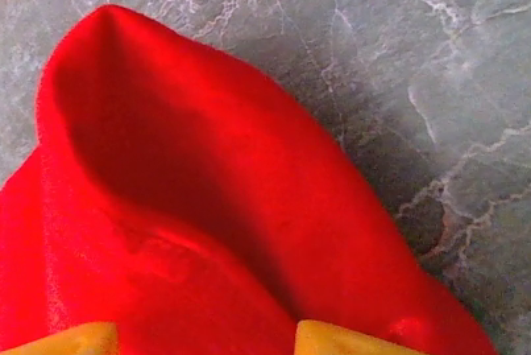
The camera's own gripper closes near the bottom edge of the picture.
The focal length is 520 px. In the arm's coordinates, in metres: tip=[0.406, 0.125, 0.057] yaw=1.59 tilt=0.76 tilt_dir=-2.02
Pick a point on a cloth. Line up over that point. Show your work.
Cloth: pixel (183, 209)
Going straight down, the gripper lands at: (233, 330)
Offset right in the picture ≈ -0.010 m
Offset up in the picture ≈ 0.023 m
Picture right, in the arm's axes = (cos(yaw), sin(yaw)) = (cos(1.59), sin(1.59)) = (-0.019, 1.000)
Picture up, in the arm's axes = (-sin(yaw), cos(yaw)) = (-1.000, -0.019)
Move = offset right × picture right + offset up × picture up = -0.010 × (-0.019, 1.000) + 0.023 × (-1.000, -0.019) = (-0.023, -0.010) m
Target = tip + move = (0.406, 0.125) + (-0.023, -0.010) = (0.383, 0.115) m
Distance to move = √((-0.023)² + (-0.010)²) = 0.025 m
Lined up before the move (within 0.02 m)? 0.025 ≥ 0.02, so no
